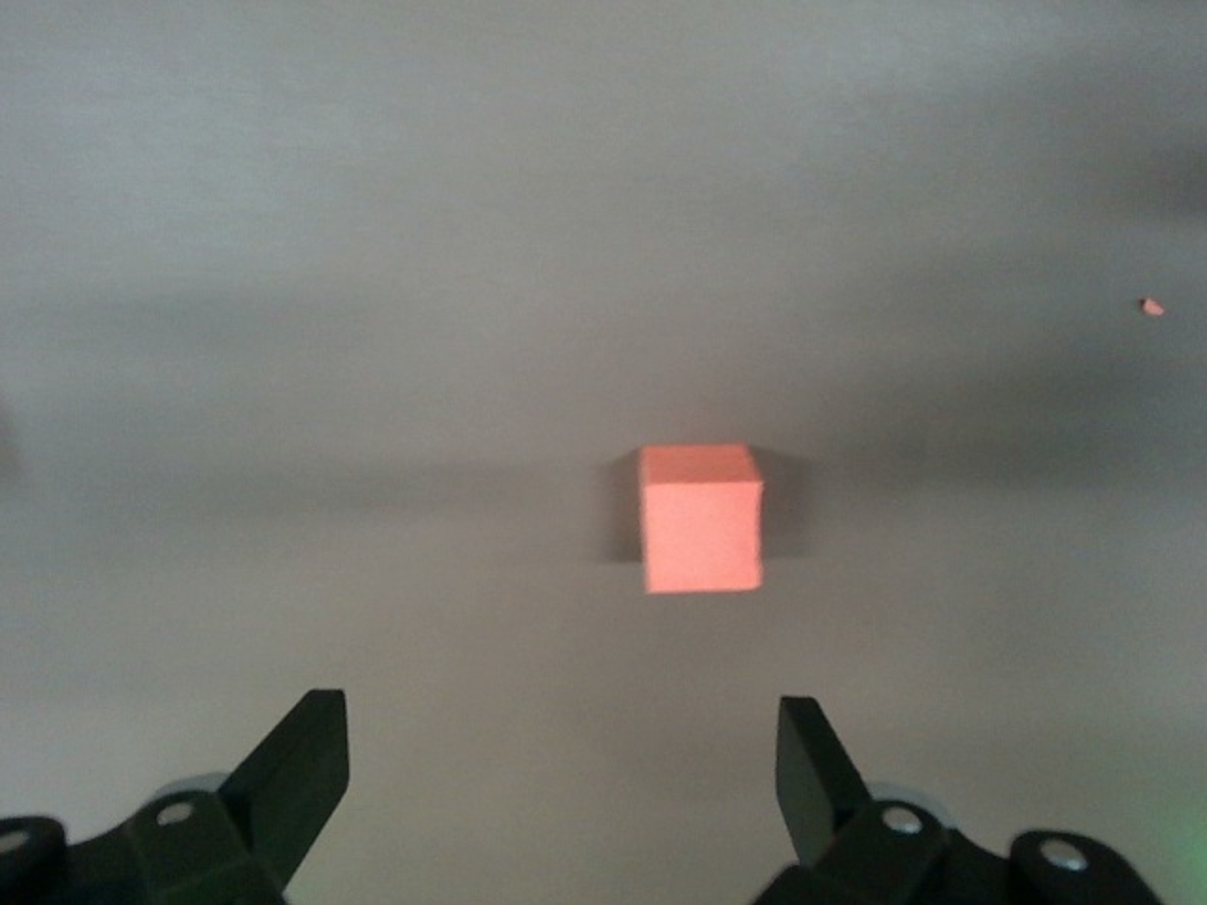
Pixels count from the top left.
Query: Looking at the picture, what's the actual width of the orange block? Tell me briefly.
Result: For the orange block, the width is 2 in.
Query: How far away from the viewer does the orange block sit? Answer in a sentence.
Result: The picture puts the orange block at a depth of 15 in.
